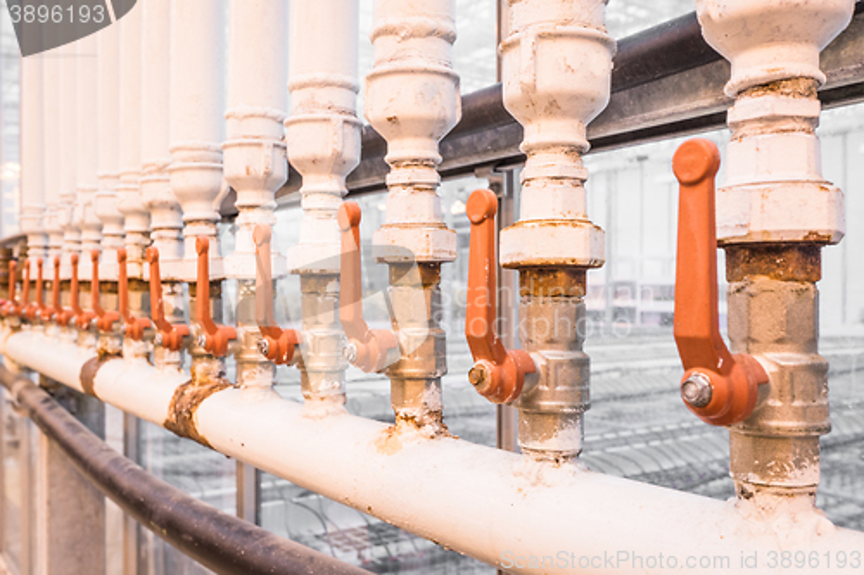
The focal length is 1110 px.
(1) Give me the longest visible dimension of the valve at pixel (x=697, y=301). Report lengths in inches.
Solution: Around 4.9 inches long.
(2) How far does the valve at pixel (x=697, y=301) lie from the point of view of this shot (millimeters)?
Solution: Its depth is about 492 millimeters.
